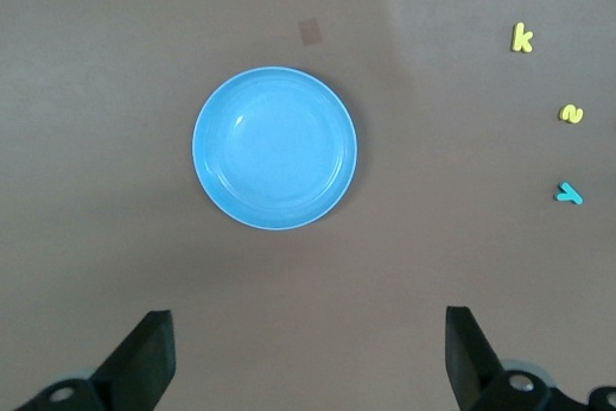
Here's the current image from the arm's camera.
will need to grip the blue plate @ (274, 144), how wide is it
19.7 centimetres
